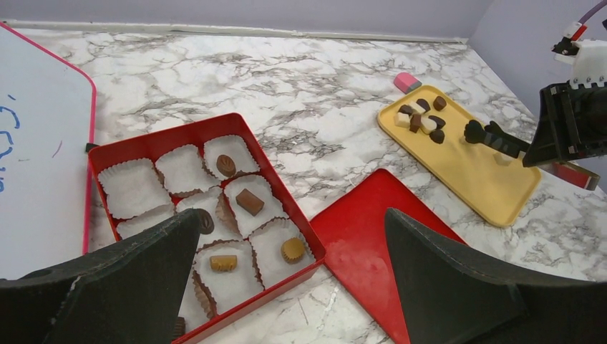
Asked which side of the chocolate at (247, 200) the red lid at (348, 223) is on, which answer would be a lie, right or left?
Left.
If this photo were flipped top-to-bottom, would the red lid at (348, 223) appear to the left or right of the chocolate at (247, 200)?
Right.
